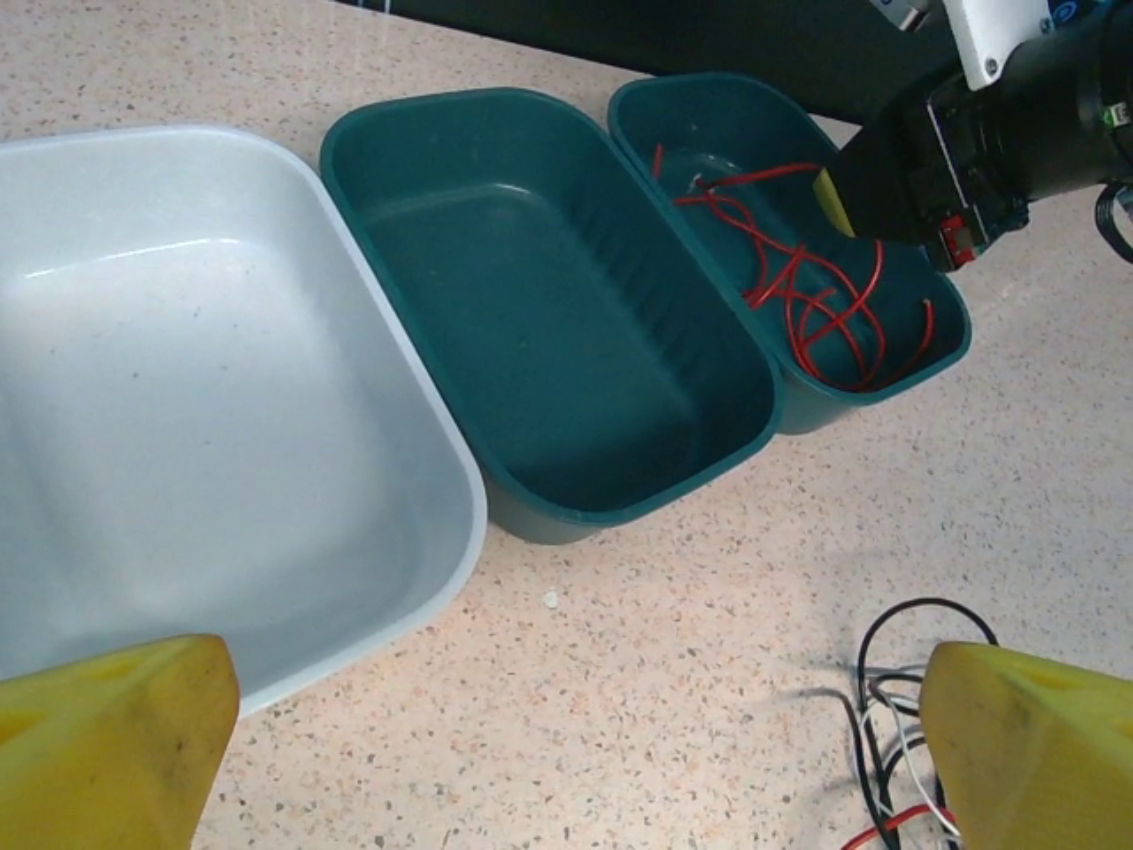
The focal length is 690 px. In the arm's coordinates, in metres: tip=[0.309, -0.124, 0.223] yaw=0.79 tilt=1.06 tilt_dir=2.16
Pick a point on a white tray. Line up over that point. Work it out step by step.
White tray: pixel (177, 355)
Where the gripper would land: (395, 782)
Gap right in the image: about -0.123 m
Gap up in the image: about 0.171 m
Image right, in the arm's axes = (cos(yaw), sin(yaw)) = (cos(0.79), sin(0.79)) = (0.704, 0.710)
Image up, in the arm's axes = (-sin(yaw), cos(yaw)) = (-0.710, 0.704)
Move = gap right * image right + gap up * image up = -0.123 * (0.704, 0.710) + 0.171 * (-0.710, 0.704) = (-0.208, 0.033) m
New position = tip + move = (0.309, -0.124) + (-0.208, 0.033) = (0.101, -0.091) m
Length of the move = sqrt((-0.208)^2 + 0.033^2) = 0.211 m
Already lined up (within 0.02 m)? 0.211 >= 0.02, so no
